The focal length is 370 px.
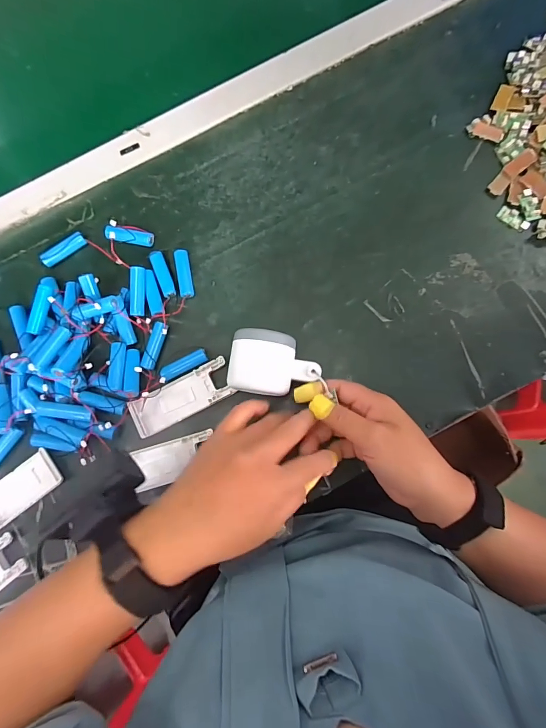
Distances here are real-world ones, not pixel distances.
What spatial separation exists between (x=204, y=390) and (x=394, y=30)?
0.460m

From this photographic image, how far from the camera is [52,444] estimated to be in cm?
36.6

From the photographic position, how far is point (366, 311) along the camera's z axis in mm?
384

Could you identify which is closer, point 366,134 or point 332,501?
point 366,134

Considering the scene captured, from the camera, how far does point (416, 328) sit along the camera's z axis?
37.7 cm

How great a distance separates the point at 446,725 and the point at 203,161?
50.5 centimetres

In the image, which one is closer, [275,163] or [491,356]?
[491,356]

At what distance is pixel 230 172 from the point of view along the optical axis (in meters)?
0.414

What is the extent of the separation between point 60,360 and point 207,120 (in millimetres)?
310

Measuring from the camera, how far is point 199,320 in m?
0.391

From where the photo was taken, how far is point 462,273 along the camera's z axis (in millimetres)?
383

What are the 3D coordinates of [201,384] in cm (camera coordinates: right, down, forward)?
(-7.4, 2.1, 38.2)

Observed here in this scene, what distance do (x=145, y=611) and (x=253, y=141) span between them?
0.448m

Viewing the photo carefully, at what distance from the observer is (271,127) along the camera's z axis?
41.6 cm

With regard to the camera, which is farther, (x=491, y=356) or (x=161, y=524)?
(x=491, y=356)

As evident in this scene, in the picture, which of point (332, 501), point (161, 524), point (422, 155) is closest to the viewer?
point (161, 524)

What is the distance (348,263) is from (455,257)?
0.109m

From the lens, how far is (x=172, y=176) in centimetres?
41.3

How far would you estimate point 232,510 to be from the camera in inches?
10.00

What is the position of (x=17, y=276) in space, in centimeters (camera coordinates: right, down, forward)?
(-28.1, -9.6, 40.9)

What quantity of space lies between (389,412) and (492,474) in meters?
0.791

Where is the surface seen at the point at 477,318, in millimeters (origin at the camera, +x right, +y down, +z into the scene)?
(203, -45, 369)

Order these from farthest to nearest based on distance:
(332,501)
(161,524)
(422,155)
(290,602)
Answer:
1. (332,501)
2. (422,155)
3. (290,602)
4. (161,524)
